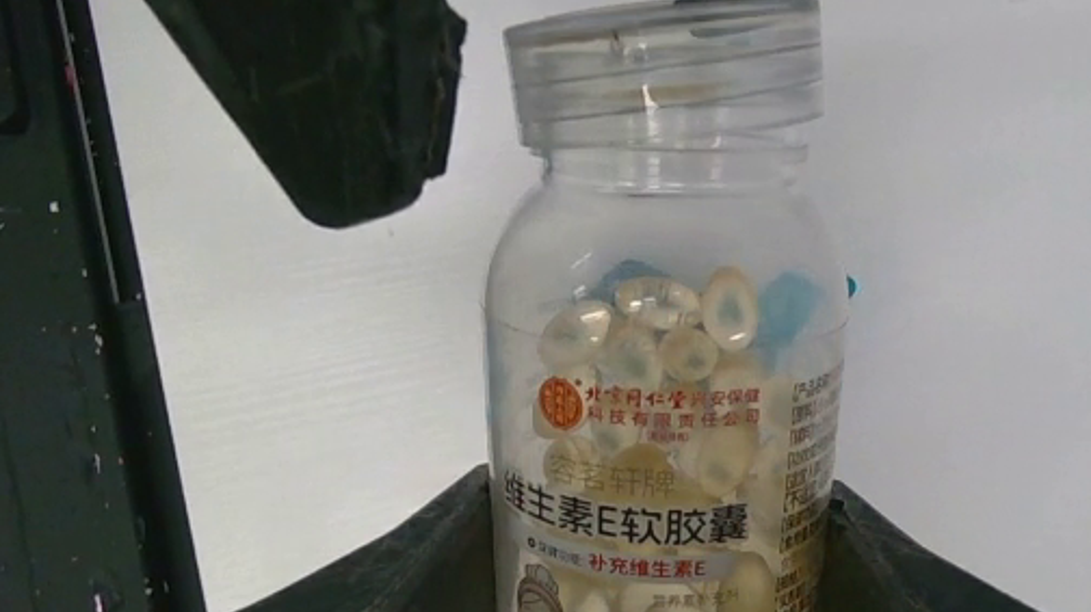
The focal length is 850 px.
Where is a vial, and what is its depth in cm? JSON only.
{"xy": [667, 295], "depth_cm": 10.0}
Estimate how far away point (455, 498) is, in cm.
12.8
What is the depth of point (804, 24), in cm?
9.9
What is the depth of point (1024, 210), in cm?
38.3
